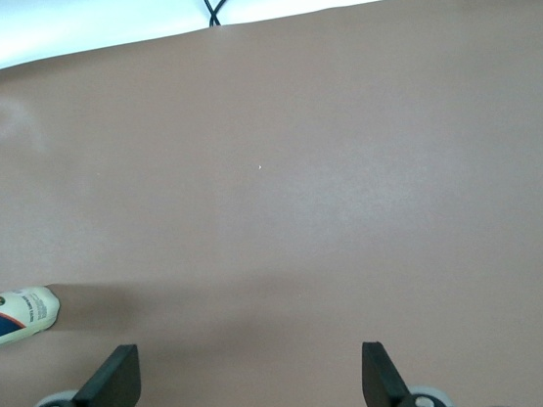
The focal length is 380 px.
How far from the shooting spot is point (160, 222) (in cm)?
60.5

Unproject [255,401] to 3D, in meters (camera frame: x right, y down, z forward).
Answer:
(-0.024, 0.305, 0.572)

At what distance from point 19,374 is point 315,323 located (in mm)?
482

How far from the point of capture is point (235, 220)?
0.597m

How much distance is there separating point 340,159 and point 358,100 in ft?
0.326

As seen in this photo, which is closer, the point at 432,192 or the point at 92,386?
the point at 92,386

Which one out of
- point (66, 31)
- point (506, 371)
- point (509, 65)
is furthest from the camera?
point (66, 31)

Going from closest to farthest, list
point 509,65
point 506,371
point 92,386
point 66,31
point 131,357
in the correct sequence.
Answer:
point 92,386 < point 131,357 < point 506,371 < point 509,65 < point 66,31

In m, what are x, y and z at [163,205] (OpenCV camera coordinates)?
(-0.172, 0.004, 0.607)

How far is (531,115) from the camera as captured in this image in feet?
1.896

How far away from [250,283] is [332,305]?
13.0cm

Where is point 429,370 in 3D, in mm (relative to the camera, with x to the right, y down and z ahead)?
(239, 252, 558)

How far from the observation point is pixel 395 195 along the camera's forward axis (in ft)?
1.913

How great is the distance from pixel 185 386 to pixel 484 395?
0.454 m

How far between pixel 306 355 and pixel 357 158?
0.315 meters

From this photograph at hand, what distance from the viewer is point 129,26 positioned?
2.068 ft

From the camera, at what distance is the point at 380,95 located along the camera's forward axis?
1.959ft

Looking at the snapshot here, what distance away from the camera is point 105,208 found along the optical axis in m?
0.612

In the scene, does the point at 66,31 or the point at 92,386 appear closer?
the point at 92,386

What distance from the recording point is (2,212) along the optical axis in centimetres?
62.3

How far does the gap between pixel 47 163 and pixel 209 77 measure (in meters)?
0.303

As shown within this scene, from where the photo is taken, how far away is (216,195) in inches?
23.70

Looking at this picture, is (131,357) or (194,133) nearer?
(131,357)
